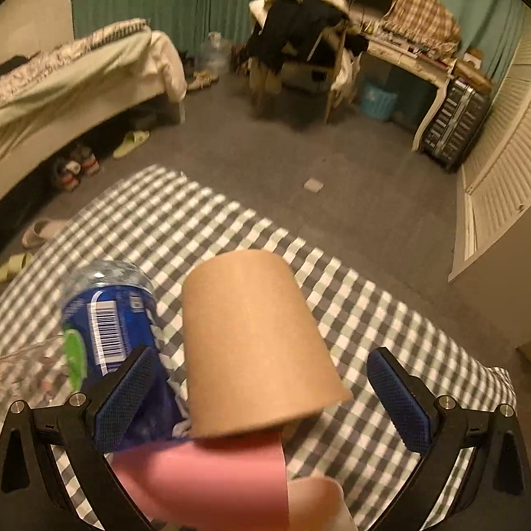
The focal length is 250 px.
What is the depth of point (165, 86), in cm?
95.9
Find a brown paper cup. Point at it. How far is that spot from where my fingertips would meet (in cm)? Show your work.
Where the fingertips would meet: pixel (265, 343), depth ≈ 12.9 cm
Brown paper cup: pixel (259, 367), depth ≈ 9.3 cm
Forward = object depth - fingertip depth = 9.3 - 12.9 = -3.6 cm
Right of the fingertips ≈ -0.2 cm
Down from the fingertips ≈ 0.0 cm
Total distance = √(forward² + right² + down²) = √((-3.6)² + (-0.2)² + 0.0²) = 3.6 cm
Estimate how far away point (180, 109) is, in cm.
116.2
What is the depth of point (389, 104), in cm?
148.7
